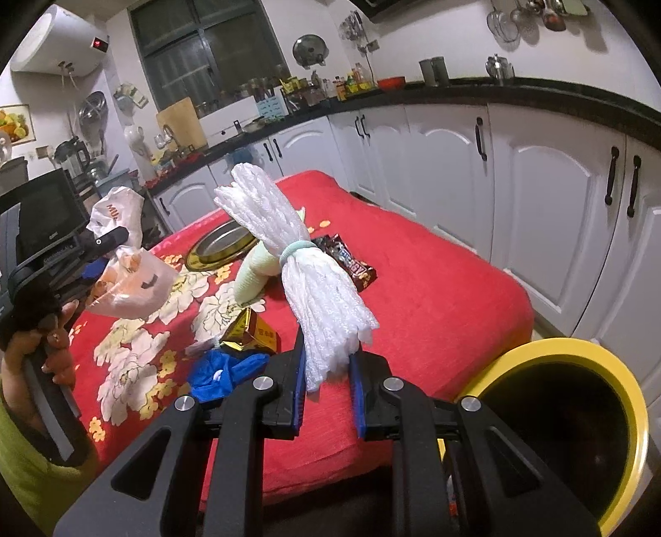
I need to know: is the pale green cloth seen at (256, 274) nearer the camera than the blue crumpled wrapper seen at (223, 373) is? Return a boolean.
False
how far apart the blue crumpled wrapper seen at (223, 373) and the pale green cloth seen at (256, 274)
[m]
About 0.129 m
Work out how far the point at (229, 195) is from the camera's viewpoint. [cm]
About 13.5 cm
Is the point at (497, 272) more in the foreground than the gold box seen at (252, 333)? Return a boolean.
False
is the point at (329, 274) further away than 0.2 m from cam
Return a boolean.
False
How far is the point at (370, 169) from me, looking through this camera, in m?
About 1.341 m
